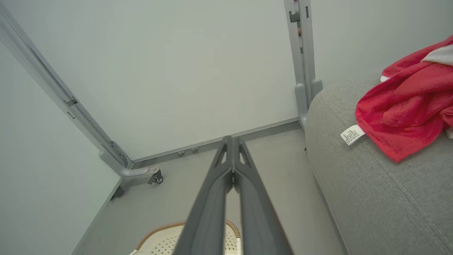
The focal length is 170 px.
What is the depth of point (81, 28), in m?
0.585
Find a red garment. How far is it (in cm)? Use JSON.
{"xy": [405, 107], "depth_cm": 21.6}
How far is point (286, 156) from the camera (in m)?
0.694
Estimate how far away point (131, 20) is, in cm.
57.3
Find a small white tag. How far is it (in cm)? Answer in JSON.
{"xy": [353, 133], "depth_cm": 26.5}
